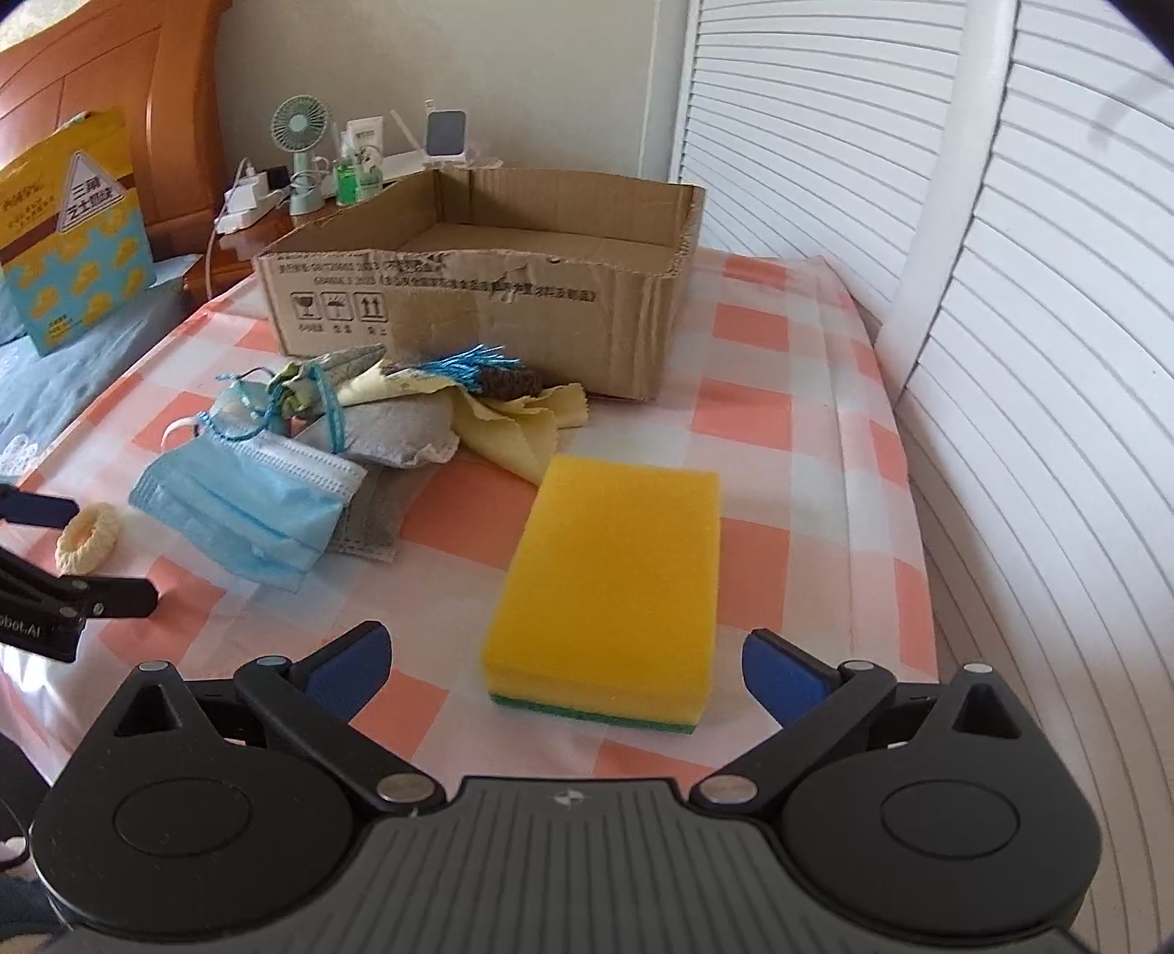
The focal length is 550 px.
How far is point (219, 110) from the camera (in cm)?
69.2
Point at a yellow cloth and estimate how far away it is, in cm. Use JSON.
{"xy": [515, 435], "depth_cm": 25.4}
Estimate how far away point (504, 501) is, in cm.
24.5
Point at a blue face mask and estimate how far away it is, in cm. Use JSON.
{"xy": [258, 505], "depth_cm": 18.7}
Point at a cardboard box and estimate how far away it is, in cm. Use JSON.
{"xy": [569, 269], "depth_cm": 24.0}
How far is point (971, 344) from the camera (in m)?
0.28
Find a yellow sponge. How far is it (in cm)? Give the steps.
Position in the image: (605, 621)
Opposite edges: (507, 578), (715, 604)
Size in pixels = √((715 - 507)² + (604 - 578)²) = 210 px
Actual size ≈ 6.7 cm
Distance from the camera = focal length · actual size / size in pixels = 550 · 6.7 / 210 = 17.5 cm
